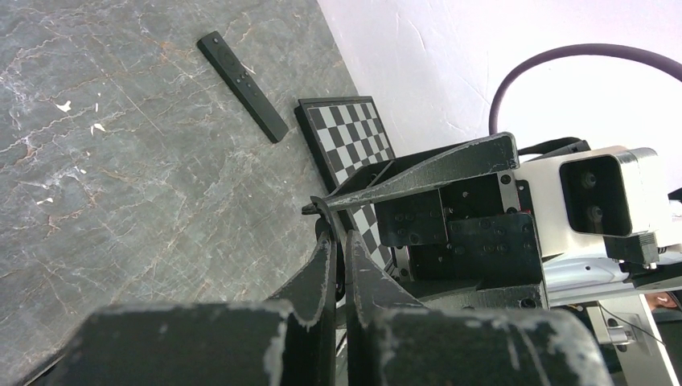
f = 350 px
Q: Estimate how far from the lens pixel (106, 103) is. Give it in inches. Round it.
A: Somewhere near 11 inches.
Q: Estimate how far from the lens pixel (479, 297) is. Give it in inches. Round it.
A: Somewhere near 8 inches.
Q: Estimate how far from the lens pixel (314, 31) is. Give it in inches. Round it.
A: Somewhere near 27 inches.
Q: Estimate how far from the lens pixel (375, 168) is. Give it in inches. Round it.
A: Somewhere near 9 inches.
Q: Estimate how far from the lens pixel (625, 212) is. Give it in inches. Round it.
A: Somewhere near 7 inches.
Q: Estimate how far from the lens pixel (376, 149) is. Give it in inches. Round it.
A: Somewhere near 28 inches.
